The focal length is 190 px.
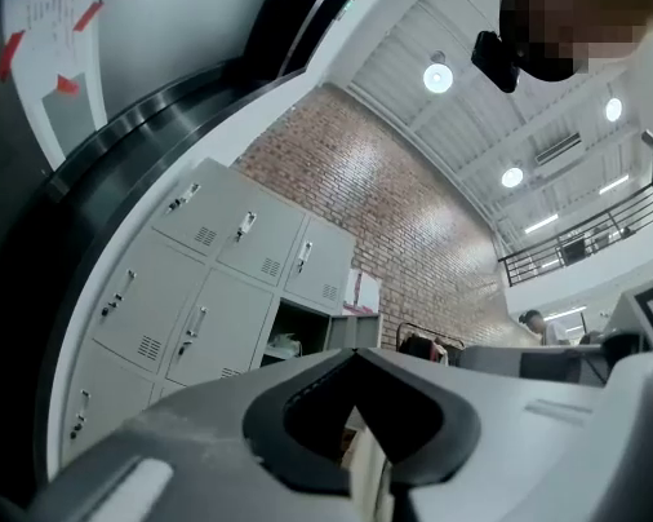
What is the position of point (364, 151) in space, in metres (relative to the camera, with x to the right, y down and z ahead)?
(0.481, -1.427, 2.283)

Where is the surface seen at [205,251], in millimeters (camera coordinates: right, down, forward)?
(-465, -32, 697)

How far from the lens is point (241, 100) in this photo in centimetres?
80.3

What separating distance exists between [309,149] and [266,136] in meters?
0.439

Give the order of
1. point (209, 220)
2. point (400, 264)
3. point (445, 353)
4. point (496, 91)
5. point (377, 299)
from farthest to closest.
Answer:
point (496, 91) → point (400, 264) → point (377, 299) → point (445, 353) → point (209, 220)

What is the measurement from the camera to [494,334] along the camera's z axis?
95.58 inches

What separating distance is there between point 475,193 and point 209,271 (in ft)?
18.299

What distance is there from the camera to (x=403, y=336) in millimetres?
1327

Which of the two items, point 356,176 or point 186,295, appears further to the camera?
point 356,176

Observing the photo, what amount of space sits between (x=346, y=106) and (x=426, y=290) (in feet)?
9.794

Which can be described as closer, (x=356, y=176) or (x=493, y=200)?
(x=356, y=176)

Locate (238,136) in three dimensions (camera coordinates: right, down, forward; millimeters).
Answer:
(-633, -852, 1155)

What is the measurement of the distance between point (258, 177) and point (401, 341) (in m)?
1.646

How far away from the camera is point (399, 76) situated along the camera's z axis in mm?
2590

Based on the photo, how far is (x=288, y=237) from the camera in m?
0.894

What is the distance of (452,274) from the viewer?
2.277 meters

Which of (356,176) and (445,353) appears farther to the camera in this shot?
(356,176)

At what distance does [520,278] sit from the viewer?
3284 millimetres

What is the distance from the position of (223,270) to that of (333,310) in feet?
1.607

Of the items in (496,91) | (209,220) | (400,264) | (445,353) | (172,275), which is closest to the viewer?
(172,275)

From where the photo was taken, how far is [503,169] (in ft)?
10.612

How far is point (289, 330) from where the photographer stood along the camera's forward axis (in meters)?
0.962

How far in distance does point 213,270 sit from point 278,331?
432 millimetres
